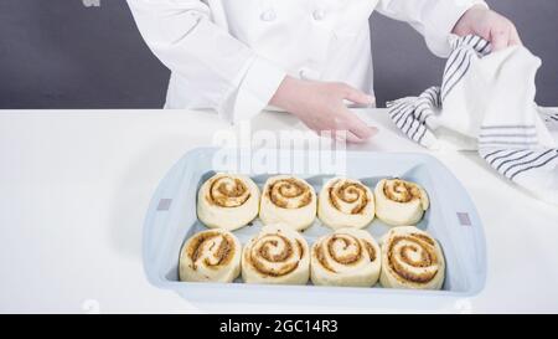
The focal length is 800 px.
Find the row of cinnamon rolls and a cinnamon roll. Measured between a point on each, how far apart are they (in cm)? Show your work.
Row of cinnamon rolls: at (318, 260), depth: about 89.5 cm
Cinnamon roll: at (346, 258), depth: about 89.1 cm
Gap across the image: about 3.2 cm
Depth gap = 89.5 - 89.1 = 0.4 cm
Straight-line distance = sqrt(gap across the image^2 + depth gap^2) = sqrt(3.2^2 + 0.4^2) = 3.2 cm
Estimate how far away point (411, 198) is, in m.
0.97
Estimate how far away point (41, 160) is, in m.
1.05
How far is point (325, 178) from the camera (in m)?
1.01
